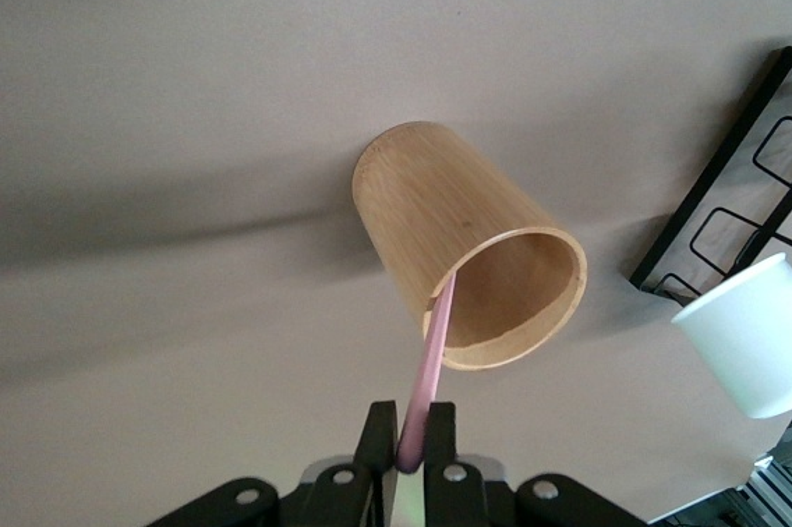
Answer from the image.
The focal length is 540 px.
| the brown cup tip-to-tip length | 5.8 inches |
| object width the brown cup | 2.9 inches |
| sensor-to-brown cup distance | 8.9 inches |
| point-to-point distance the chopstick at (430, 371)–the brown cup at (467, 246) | 2.6 inches |
